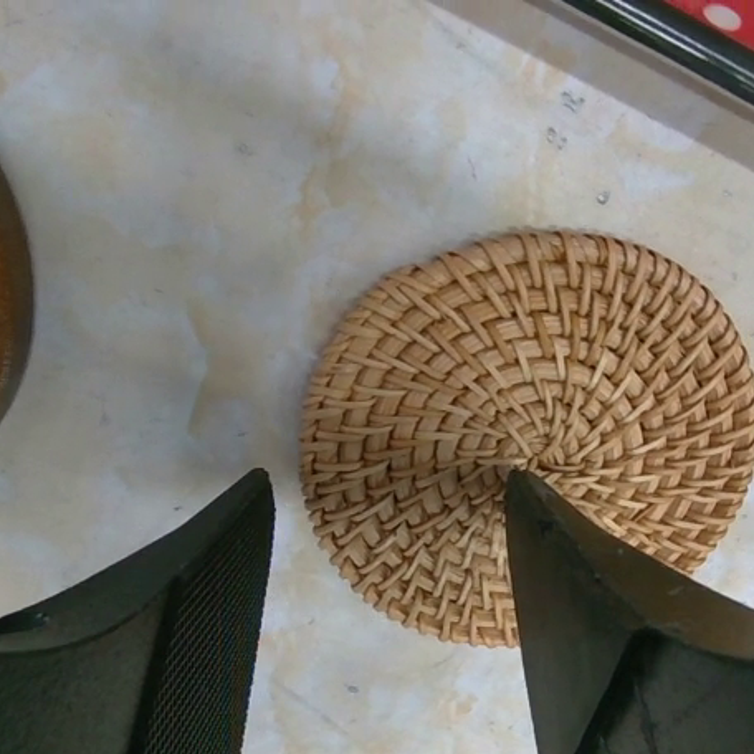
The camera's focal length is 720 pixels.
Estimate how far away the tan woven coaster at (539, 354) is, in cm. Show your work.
Real span ≈ 9.6 cm
Opposite edges: (313, 517), (738, 341)
Apparent span = √((738 - 313)² + (517 - 341)²) = 460 px
Distance from the camera = focal length · real span / apparent span = 720 · 9.6 / 460 = 15.0 cm
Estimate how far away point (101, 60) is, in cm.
12.5
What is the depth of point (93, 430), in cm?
14.9
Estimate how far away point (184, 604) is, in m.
0.084
